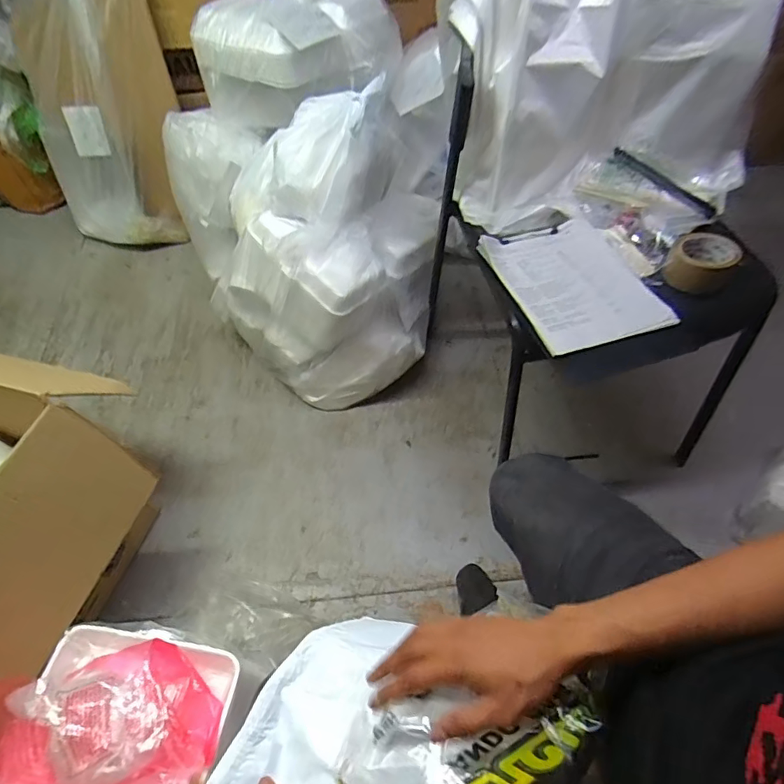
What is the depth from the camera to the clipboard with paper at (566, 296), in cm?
81.8
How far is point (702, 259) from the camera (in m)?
0.787
